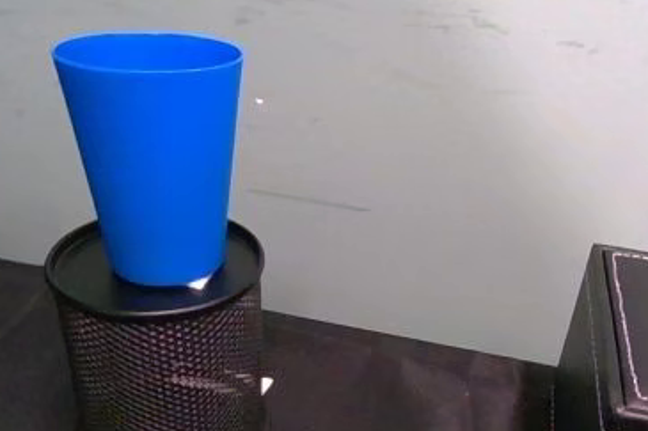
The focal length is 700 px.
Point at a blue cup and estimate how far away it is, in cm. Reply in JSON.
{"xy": [151, 96], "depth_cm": 21.6}
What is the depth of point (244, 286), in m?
0.264
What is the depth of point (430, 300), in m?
0.709
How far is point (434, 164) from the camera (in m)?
0.632
